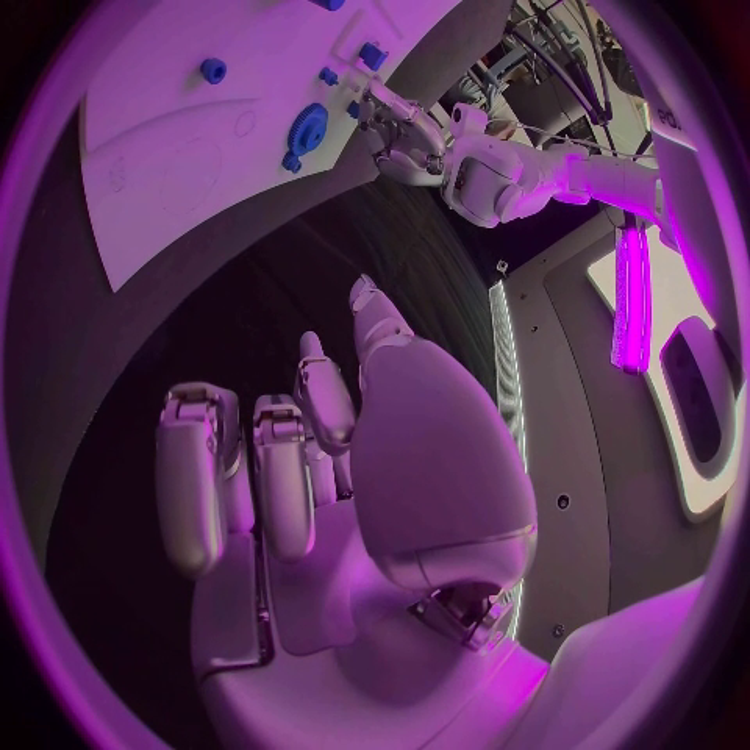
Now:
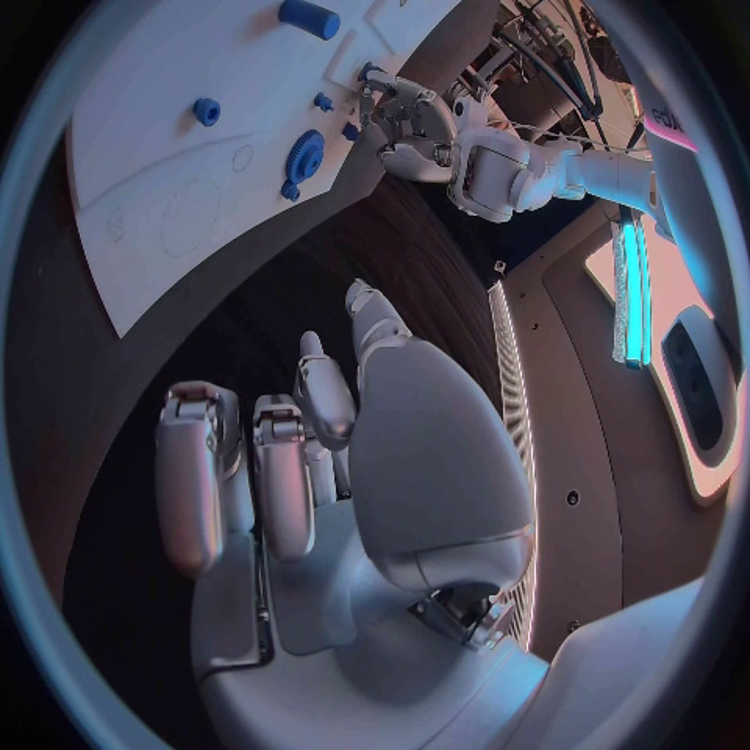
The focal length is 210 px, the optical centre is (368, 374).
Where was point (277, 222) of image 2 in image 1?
[278, 195]
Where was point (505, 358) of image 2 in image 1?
[502, 358]
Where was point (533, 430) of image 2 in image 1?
[527, 433]
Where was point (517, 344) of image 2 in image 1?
[516, 346]
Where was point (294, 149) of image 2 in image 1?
[297, 120]
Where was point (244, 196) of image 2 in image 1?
[245, 161]
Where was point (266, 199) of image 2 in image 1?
[267, 167]
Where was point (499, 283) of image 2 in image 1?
[500, 283]
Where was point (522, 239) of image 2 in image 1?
[526, 242]
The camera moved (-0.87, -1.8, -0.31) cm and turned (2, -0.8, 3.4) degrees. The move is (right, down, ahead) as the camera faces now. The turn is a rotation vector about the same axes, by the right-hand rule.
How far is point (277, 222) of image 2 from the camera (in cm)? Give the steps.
In image 1: (278, 195)
Lens distortion: too large to triangulate
Depth ≈ 30.4 cm
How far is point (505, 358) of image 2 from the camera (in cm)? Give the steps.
In image 1: (502, 358)
Lens distortion: too large to triangulate
Depth ≈ 178.0 cm
